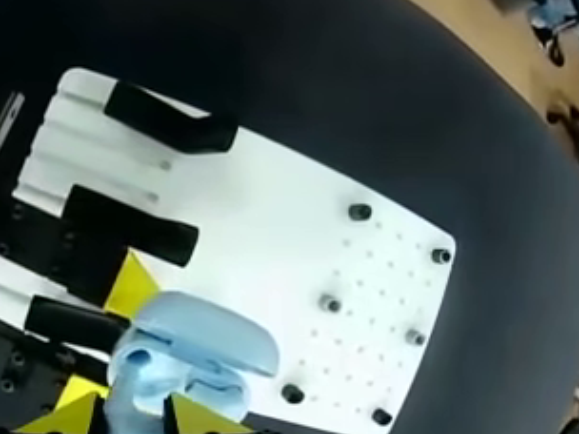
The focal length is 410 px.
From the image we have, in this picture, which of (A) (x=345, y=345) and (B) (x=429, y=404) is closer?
(A) (x=345, y=345)

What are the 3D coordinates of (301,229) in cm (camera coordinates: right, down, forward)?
(0.8, 0.7, 24.8)

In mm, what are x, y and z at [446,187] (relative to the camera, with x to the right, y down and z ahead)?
(128, -25, 305)

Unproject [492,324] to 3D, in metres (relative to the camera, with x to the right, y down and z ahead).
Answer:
(0.192, 0.087, 0.325)

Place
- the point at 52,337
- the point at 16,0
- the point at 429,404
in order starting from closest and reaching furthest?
the point at 52,337 → the point at 16,0 → the point at 429,404

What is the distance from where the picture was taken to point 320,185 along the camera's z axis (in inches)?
10.05

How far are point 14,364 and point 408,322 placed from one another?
251 millimetres

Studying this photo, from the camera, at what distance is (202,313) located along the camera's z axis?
0.114m

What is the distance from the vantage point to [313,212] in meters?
0.252

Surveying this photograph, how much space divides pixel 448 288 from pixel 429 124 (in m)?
0.124

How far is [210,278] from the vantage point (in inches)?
8.84

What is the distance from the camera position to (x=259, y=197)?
0.239 metres

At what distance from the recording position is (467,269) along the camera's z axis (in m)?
0.311

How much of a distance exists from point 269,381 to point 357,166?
0.150 metres

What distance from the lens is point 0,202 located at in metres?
0.106

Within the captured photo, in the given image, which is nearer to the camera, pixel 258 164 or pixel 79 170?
pixel 79 170

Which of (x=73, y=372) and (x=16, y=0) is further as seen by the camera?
(x=16, y=0)

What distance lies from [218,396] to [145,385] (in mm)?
25

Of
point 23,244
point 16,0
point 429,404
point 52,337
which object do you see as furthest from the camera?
point 429,404

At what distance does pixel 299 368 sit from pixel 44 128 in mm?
212

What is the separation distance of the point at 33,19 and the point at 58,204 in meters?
0.127

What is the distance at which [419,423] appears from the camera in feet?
0.956

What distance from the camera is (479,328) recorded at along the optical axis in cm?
31.8
